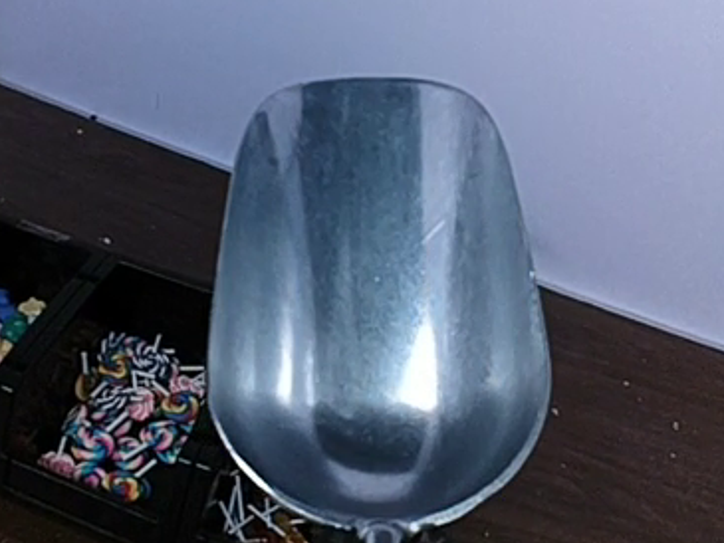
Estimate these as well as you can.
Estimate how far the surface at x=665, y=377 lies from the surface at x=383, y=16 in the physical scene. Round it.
Approx. 0.42m
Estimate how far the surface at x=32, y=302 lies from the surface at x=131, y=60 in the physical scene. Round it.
Approx. 0.36m
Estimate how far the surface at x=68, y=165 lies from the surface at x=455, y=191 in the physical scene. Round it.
Approx. 0.62m
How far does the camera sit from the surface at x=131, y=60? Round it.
Approx. 0.72m
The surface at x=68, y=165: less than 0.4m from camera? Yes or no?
No
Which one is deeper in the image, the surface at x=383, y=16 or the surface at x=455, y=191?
The surface at x=383, y=16
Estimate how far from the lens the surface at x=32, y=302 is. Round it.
Approx. 0.48m
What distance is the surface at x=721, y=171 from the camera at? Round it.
Approx. 0.55m
